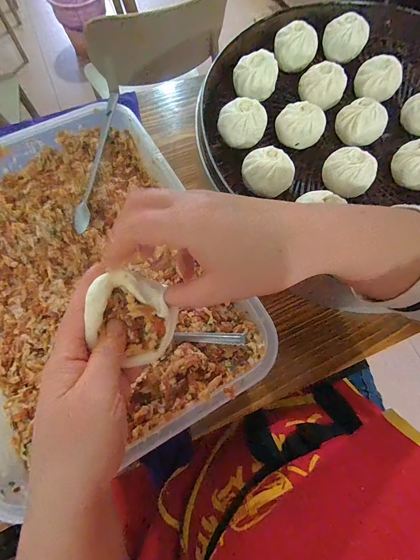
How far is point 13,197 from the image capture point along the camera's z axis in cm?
35.4

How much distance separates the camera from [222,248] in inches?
6.67

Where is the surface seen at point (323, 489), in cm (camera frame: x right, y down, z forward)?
(9.1, 16.7, 23.0)

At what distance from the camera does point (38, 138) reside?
0.36 m

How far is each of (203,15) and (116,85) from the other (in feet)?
0.94

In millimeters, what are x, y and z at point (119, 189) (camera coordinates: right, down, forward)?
(-113, -112, 359)

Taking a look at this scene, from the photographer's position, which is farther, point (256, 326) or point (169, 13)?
point (169, 13)

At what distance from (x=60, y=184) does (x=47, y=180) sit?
1.7cm

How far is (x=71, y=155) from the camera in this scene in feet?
1.21

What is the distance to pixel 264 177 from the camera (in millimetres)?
358

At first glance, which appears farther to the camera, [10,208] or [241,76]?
[241,76]

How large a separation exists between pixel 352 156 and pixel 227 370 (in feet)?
1.00

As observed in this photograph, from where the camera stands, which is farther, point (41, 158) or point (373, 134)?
point (373, 134)

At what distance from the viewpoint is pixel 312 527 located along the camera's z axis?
20.6 cm

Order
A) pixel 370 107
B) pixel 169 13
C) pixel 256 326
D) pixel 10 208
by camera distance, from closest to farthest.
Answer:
pixel 256 326
pixel 10 208
pixel 370 107
pixel 169 13

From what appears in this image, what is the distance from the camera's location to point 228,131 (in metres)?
0.39

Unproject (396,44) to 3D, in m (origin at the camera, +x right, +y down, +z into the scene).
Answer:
(0.323, -0.408, 0.496)

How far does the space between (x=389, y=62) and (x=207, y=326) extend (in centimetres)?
47.8

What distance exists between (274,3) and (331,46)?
6.842 ft

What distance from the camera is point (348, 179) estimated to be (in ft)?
1.20

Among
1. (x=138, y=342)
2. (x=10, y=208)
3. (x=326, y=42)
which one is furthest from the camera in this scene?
(x=326, y=42)

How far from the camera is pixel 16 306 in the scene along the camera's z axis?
0.34m

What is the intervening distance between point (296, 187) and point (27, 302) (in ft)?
1.23
